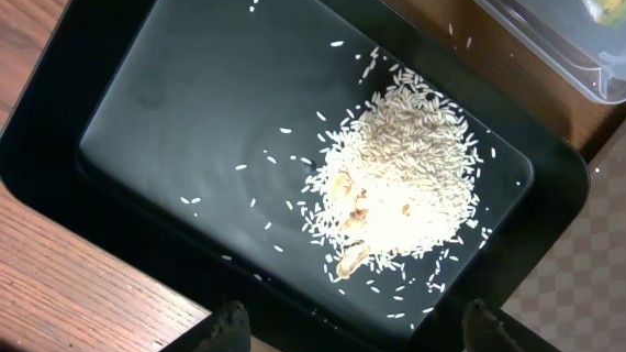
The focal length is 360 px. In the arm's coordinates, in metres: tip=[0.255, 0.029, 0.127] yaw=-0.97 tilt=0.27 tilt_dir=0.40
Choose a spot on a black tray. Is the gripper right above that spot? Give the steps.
Black tray: pixel (84, 190)
Where the gripper would land: (341, 207)
Error right in the image ≈ -0.157 m
Error up in the image ≈ 0.010 m
Image right, in the arm's axes = (cos(yaw), sin(yaw)) = (cos(-0.97), sin(-0.97)) = (0.565, -0.825)
Image up, in the arm's axes = (-sin(yaw), cos(yaw)) = (0.825, 0.565)
Move = error right * image right + error up * image up = -0.157 * (0.565, -0.825) + 0.010 * (0.825, 0.565) = (-0.080, 0.135) m
Target = tip + move = (0.255, 0.029) + (-0.080, 0.135) = (0.175, 0.164) m
Distance to move = sqrt((-0.080)^2 + 0.135^2) = 0.157 m
Lined up (within 0.02 m)? 0.157 >= 0.02, so no
